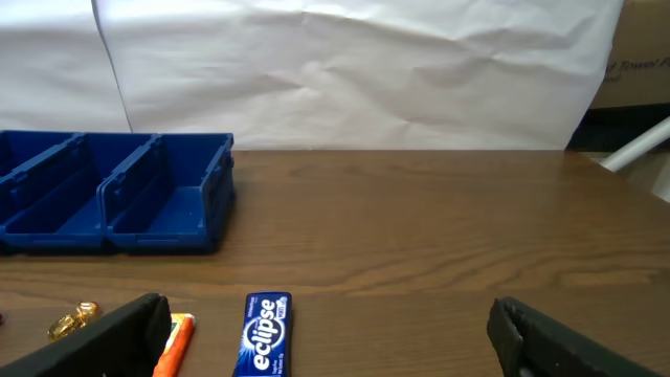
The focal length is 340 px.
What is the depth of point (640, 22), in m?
0.586
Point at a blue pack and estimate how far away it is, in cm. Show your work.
Pixel: (266, 329)
Opposite edges: (242, 333), (289, 336)
Apparent size = √((289 - 242)² + (336 - 333)²) = 47 px
True size ≈ 3.5 cm
Distance = focal length × true size / apparent size = 340 × 3.5 / 47 = 25.3 cm
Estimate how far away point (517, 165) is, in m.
0.597
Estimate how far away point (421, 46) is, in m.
0.543
